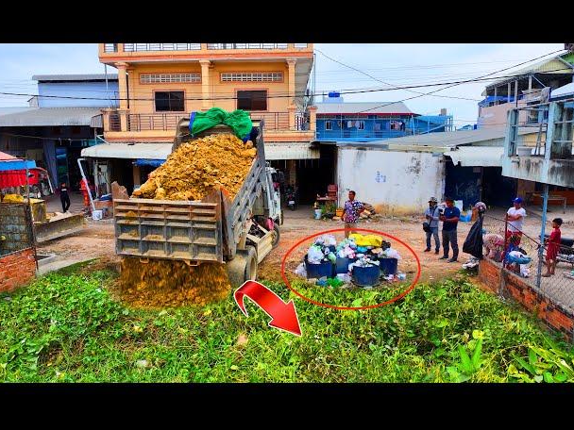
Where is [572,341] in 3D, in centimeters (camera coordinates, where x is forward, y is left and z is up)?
(524, -328, -146)

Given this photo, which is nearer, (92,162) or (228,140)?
(228,140)

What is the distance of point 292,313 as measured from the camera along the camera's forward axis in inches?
267

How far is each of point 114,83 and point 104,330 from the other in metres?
17.2

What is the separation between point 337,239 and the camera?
11.6 metres

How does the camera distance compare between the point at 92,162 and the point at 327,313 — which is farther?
the point at 92,162

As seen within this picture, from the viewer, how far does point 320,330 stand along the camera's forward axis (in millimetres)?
6100

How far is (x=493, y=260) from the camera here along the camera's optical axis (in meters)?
7.66

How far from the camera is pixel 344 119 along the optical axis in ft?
96.3

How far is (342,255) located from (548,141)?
3565 millimetres

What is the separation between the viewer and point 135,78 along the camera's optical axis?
1730 centimetres

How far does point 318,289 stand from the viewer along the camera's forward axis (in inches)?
290

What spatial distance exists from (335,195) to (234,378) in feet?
35.6

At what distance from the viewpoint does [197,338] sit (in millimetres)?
5952

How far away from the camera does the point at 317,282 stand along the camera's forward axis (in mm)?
7742

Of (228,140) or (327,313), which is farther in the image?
(228,140)

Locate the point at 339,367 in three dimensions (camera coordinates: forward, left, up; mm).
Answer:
(5341, -610, -1774)

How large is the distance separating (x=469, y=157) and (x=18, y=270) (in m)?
11.7

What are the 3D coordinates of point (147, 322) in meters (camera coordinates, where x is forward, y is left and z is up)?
(6.32, 1.91, -1.48)

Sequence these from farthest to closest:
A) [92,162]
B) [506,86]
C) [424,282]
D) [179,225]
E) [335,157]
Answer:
[506,86]
[92,162]
[335,157]
[424,282]
[179,225]

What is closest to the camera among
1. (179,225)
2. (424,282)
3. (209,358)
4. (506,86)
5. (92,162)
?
(209,358)

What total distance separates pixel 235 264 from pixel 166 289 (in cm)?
108

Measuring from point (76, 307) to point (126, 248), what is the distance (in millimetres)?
1093
